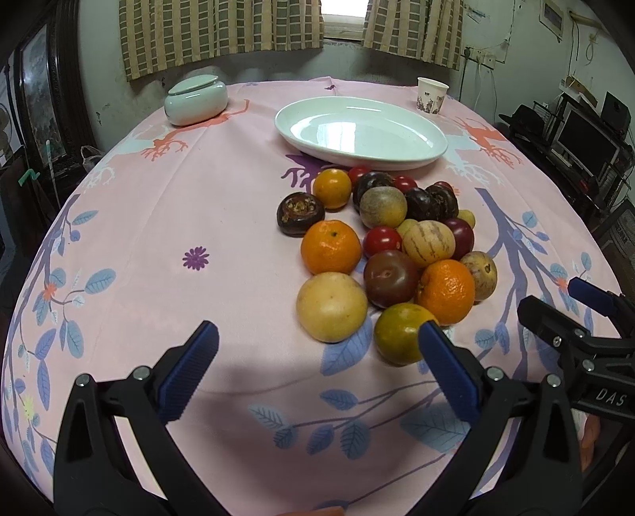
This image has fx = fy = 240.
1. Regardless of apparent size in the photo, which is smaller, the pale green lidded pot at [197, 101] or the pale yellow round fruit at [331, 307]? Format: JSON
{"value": "pale yellow round fruit"}
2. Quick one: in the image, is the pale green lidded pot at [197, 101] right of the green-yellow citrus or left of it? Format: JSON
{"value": "left"}
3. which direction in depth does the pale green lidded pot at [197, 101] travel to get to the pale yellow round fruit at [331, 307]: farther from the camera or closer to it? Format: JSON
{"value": "closer"}
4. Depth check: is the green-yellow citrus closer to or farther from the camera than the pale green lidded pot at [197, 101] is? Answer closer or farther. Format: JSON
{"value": "closer"}
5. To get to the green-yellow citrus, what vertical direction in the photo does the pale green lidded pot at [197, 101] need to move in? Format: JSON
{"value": "down"}
